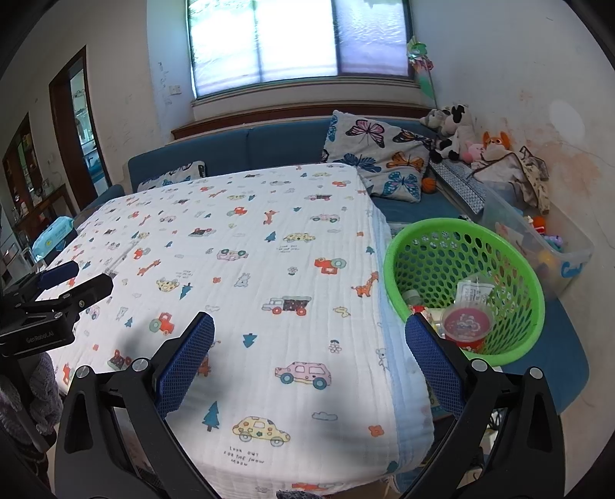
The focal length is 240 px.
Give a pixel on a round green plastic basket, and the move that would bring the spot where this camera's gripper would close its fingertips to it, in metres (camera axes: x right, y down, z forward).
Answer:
(431,246), offset (0.217, -0.039, 0.258)

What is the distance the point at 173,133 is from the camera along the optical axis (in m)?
1.514

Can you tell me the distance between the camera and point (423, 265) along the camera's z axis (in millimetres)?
410

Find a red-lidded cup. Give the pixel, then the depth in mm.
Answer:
(467,324), 322 mm

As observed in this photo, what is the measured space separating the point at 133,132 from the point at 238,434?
6.838 ft

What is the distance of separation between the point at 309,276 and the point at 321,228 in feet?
0.375

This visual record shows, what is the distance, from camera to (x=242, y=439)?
0.150m

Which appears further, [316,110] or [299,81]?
[299,81]

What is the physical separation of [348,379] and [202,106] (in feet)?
7.687

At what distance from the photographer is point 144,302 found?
28.5 cm

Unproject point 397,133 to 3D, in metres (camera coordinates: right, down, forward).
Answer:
(0.482, -0.625, 1.125)

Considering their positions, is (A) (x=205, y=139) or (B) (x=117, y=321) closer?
(B) (x=117, y=321)

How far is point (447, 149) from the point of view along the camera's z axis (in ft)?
3.407

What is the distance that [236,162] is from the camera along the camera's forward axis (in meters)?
1.354

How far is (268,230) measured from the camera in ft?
1.338

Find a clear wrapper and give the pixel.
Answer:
(475, 288)

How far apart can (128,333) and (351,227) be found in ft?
1.263

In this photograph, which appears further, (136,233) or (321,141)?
(321,141)

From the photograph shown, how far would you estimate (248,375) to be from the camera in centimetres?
20.4

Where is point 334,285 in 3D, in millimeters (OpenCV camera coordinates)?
(32, 48, 293)
